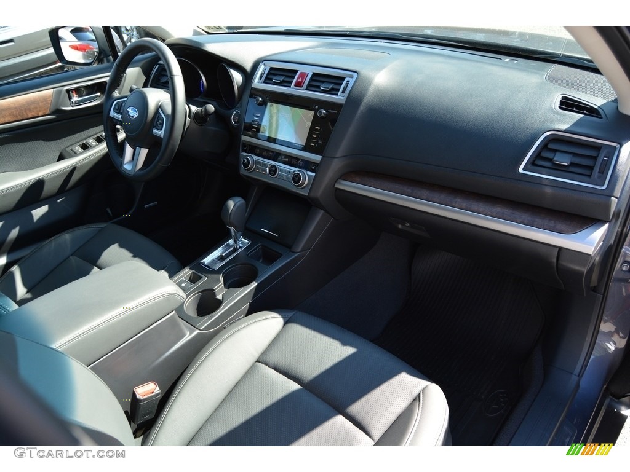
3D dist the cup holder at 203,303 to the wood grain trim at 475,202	0.66 meters
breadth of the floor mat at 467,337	0.50 meters
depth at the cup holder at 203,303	1.64 meters
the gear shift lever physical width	0.06 meters
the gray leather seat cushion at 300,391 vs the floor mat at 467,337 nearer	the gray leather seat cushion
